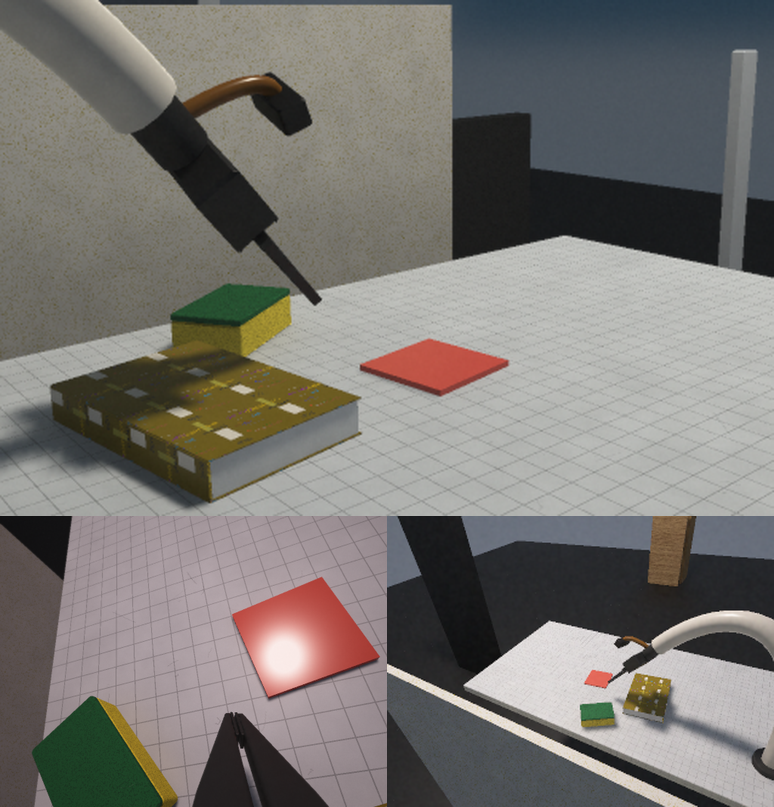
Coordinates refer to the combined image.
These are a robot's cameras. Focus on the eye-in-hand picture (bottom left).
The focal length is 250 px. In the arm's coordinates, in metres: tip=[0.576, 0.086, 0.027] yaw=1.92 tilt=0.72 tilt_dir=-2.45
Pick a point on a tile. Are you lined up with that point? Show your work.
Tile: pixel (301, 638)
Spot straight below the gripper: (244, 733)
Offset right in the image ≈ 0.054 m
Offset up in the image ≈ 0.078 m
Image right, in the arm's axes = (cos(yaw), sin(yaw)) = (cos(1.92), sin(1.92)) = (-0.342, 0.940)
Image up, in the arm's axes = (-sin(yaw), cos(yaw)) = (-0.940, -0.342)
Move = offset right × image right + offset up × image up = 0.054 × (-0.342, 0.940) + 0.078 × (-0.940, -0.342) = (-0.092, 0.024) m
Goal = tip + move = (0.576, 0.086) + (-0.092, 0.024) = (0.484, 0.110) m
Length of the move = √((-0.092)² + 0.024²) = 0.095 m
Lined up (within 0.02 m)? 0.095 ≥ 0.02, so no
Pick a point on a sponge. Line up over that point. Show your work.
Sponge: pixel (100, 762)
Spot straight below the gripper: (244, 733)
Offset right in the image ≈ -0.107 m
Offset up in the image ≈ -0.025 m
Image right, in the arm's axes = (cos(yaw), sin(yaw)) = (cos(1.92), sin(1.92)) = (-0.342, 0.940)
Image up, in the arm's axes = (-sin(yaw), cos(yaw)) = (-0.940, -0.342)
Move = offset right × image right + offset up × image up = -0.107 × (-0.342, 0.940) + (-0.025) × (-0.940, -0.342) = (0.060, -0.092) m
Goal = tip + move = (0.576, 0.086) + (0.060, -0.092) = (0.636, -0.006) m
Length of the move = √(0.060² + (-0.092)²) = 0.110 m
Lined up before moving (within 0.02 m)? 0.110 ≥ 0.02, so no
